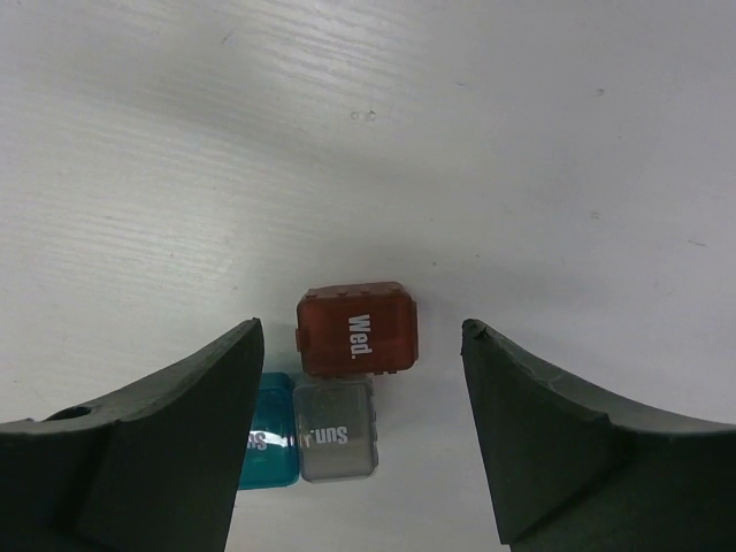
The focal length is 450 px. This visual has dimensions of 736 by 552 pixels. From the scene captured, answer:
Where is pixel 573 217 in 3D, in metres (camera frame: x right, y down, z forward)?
(0.077, -0.022, 0.167)

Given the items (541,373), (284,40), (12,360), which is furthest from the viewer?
(12,360)

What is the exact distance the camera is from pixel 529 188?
0.163 m

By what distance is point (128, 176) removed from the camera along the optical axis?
154mm

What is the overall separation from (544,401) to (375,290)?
80 mm

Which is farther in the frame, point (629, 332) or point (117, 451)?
point (629, 332)

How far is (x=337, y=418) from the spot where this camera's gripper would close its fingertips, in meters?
0.034

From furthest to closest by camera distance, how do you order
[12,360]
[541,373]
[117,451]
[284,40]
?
[12,360] → [284,40] → [541,373] → [117,451]

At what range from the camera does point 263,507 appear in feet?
0.617

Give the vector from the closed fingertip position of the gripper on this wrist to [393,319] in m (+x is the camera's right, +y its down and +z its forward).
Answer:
(0.010, -0.003, -0.001)

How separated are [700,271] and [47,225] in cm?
24.5

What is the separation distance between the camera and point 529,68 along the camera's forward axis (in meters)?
0.153

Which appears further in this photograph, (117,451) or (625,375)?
(625,375)

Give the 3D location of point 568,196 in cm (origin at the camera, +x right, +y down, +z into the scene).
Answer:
(7.4, -3.0, 16.5)

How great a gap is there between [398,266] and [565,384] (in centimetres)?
8.5

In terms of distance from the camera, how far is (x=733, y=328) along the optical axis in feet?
0.595

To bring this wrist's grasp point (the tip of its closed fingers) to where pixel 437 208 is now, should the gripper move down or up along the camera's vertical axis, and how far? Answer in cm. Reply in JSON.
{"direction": "up", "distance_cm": 4.2}

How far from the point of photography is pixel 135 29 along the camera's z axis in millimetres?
144

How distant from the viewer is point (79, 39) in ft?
0.470

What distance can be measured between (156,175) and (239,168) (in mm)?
29

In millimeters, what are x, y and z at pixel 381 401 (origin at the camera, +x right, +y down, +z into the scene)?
(5, 50, 180)

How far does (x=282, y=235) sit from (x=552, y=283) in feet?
0.341

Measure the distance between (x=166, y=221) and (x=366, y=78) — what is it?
0.085 m

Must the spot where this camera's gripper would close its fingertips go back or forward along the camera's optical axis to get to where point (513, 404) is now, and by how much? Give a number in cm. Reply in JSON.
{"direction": "back", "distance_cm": 5.4}

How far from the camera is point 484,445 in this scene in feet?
0.394

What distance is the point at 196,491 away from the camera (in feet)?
0.292

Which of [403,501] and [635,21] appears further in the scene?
[403,501]
